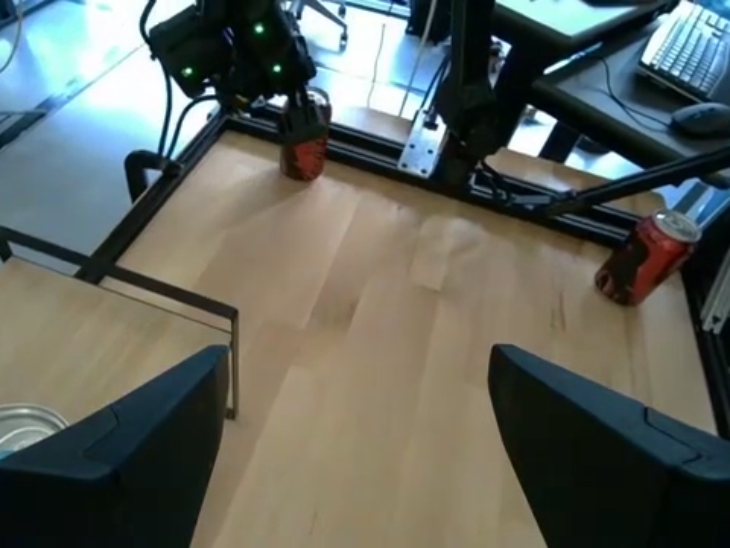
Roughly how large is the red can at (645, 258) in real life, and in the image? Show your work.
Actual span ≈ 13.0 cm
Endpoints: (611, 298), (685, 215)
Span in pixels = √((685 − 611)² + (298 − 215)²) = 111 px
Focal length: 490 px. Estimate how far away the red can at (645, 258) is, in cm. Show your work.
Distance from the camera = focal length × actual span / span in pixels = 490 × 13.0 / 111 = 57.4 cm
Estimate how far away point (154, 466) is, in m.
0.07
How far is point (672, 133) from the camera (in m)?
0.82
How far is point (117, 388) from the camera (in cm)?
33.7
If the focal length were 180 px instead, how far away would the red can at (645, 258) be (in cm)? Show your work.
Distance from the camera = focal length × actual span / span in pixels = 180 × 13.0 / 111 = 21.1 cm
